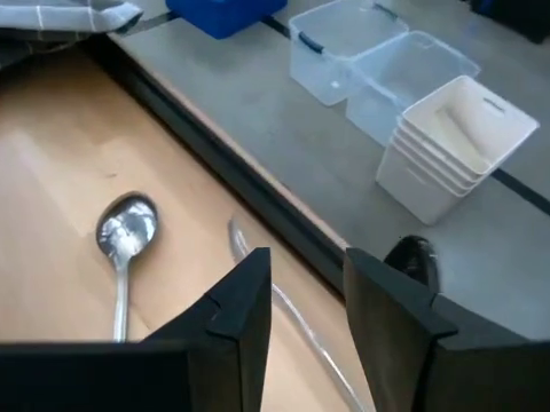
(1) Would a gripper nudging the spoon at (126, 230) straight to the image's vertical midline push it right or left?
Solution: right
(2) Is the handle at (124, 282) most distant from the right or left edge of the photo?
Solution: right
